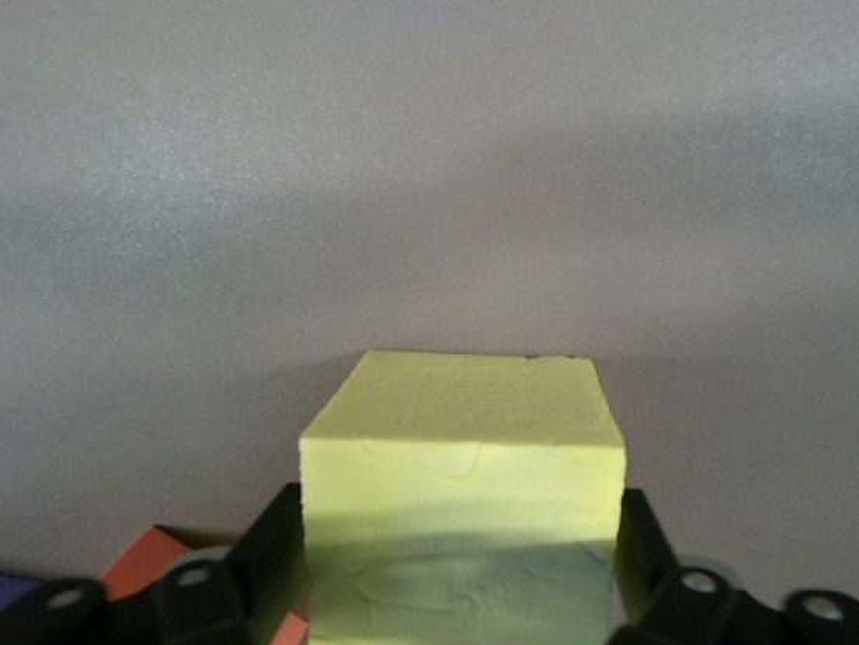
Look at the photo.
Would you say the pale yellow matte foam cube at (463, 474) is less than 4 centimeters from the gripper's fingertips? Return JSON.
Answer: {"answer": false}
